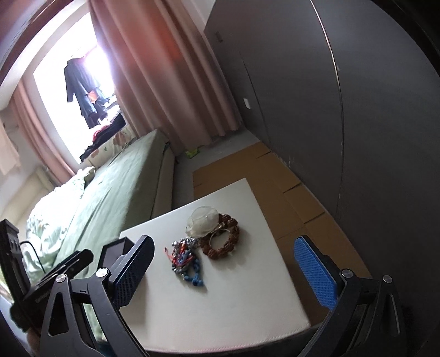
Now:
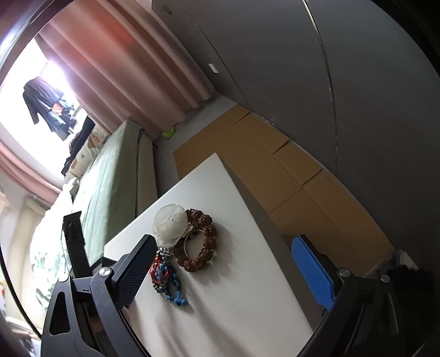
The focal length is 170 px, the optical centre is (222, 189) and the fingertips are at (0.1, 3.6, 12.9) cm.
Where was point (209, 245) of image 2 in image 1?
[233, 240]
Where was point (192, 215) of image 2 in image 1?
[223, 217]
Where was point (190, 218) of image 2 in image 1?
[221, 219]
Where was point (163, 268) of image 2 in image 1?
[187, 254]
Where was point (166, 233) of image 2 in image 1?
[198, 226]
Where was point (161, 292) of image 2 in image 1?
[180, 274]
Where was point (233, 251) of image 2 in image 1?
[251, 246]
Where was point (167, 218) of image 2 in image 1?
[202, 215]
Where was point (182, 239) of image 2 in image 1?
[210, 234]
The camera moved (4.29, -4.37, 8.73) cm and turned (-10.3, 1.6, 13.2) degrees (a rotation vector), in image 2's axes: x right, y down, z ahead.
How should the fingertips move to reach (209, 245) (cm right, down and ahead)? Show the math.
Match in image 1: (233, 240)
Lens distortion: small
With the camera's turn undone = (233, 240) rotated by (10.3, -1.6, -13.2) degrees = (235, 205)
Shift in y = 205 − 245 = -40 px
Pixels from centre = 205 − 189 = 16 px
Depth = (focal length × move down − pixels from centre × move ahead) / shift = (170 × (-4.37) − 16 × 8.73) / (-40) = (-742.9 − 139.68) / (-40) = -882.58 / (-40) = 22.1 cm
Right of the camera ≈ -1.7 cm
Down from the camera ≈ 7.7 cm
From the fingertips = (right, down, depth) − fingertips = (-1.7, 7.7, 22.1) − (0.1, 3.6, 12.9) = (-1.8, 4.1, 9.2) cm
Between the fingers? no
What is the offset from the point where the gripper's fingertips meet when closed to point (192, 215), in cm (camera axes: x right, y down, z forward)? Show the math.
Match in image 1: (223, 217)
Lens distortion: small
With the camera's turn undone = (223, 217) rotated by (10.3, -1.6, -13.2) degrees = (221, 186)
Shift in x = 221 − 192 = 29 px
Pixels from centre = 221 − 222 = -1 px
Depth = (focal length × move right − pixels from centre × move ahead) / shift = (170 × 4.29 − (-1) × 8.73) / 29 = (729.3 − (-8.73)) / 29 = 738.03 / 29 = 25.4 cm
Right of the camera = (x − centre x) × depth / focal length = (192 − 222) × 25.4 / 170 = -4.5 cm
Down from the camera = (y − centre y) × depth / focal length = (215 − 189) × 25.4 / 170 = 3.9 cm
From the fingertips = (right, down, depth) − fingertips = (-4.5, 3.9, 25.4) − (0.1, 3.6, 12.9) = (-4.6, 0.3, 12.5) cm
Between the fingers? no
